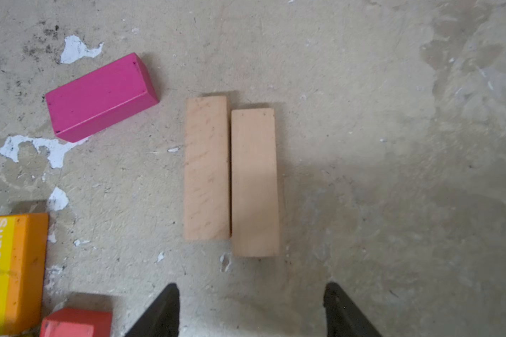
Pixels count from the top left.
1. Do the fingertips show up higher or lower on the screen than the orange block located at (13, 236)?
Lower.
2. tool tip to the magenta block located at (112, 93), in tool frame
Left 8.1 cm; up 5.6 cm; forward 8.6 cm.
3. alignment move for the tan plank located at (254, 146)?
Right 0.4 cm; up 3.3 cm.
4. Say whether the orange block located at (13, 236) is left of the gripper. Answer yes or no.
Yes.
